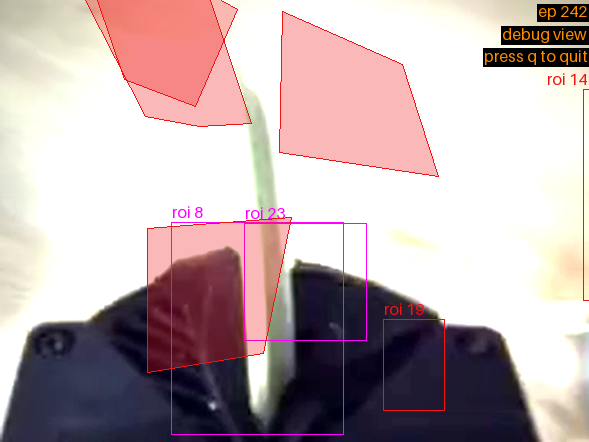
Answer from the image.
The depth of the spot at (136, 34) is 50 cm.
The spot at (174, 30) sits 49 cm from the camera.
